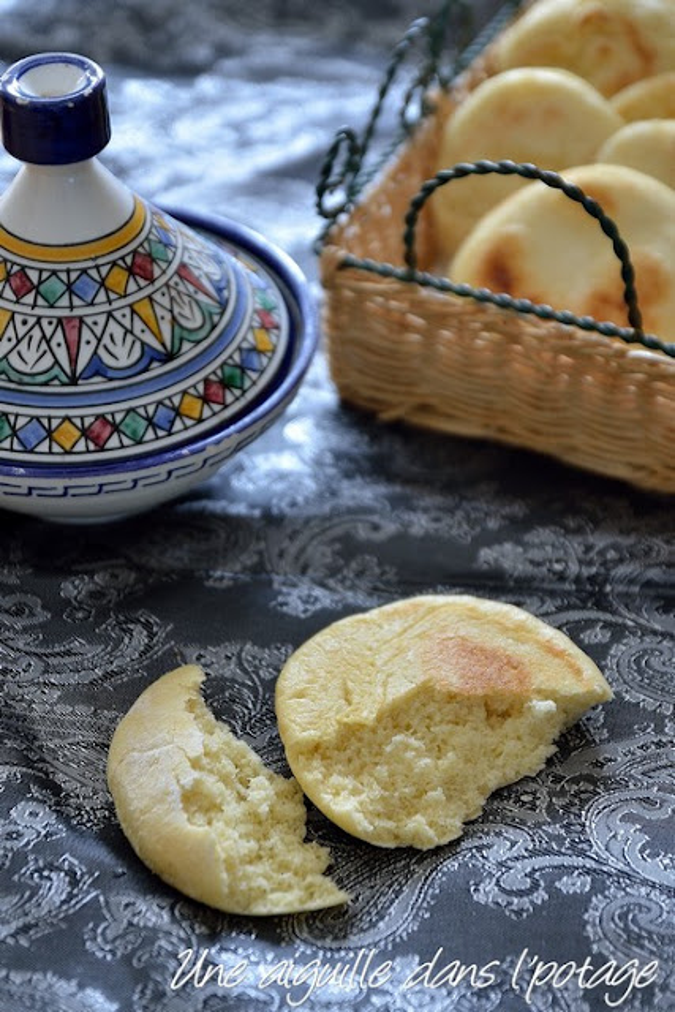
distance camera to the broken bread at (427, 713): 0.623m
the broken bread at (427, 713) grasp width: 0.095m
